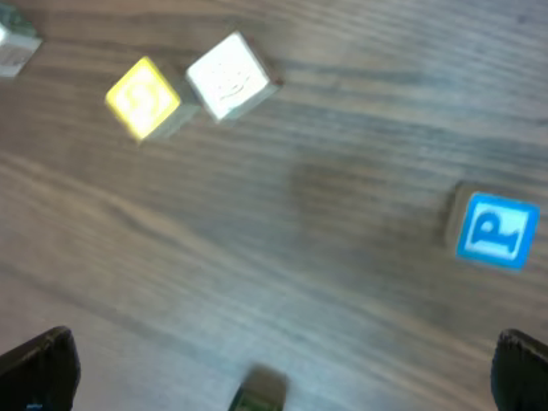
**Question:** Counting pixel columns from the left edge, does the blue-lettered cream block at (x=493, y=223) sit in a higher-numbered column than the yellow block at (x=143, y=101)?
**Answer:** Yes.

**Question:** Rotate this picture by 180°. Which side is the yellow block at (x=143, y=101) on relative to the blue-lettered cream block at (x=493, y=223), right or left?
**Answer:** Right.

